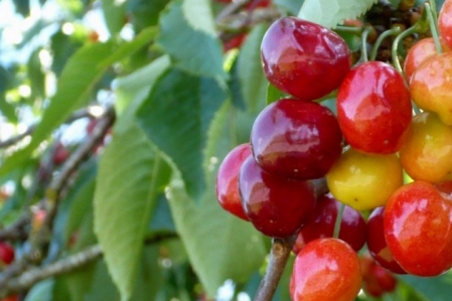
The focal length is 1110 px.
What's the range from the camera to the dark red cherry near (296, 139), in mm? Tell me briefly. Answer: Depth: 242 mm.
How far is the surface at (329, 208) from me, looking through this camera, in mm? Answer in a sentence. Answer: It's roughly 272 mm from the lens.
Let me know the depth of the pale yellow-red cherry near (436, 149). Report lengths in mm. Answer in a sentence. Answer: That's 250 mm.
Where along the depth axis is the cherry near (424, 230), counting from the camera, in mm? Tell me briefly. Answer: 243 mm or so.
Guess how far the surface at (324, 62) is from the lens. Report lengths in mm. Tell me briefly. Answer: Looks like 251 mm.
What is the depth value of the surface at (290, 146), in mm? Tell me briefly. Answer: Roughly 241 mm from the viewpoint.
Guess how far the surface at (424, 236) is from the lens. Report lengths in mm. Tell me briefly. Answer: Roughly 244 mm.
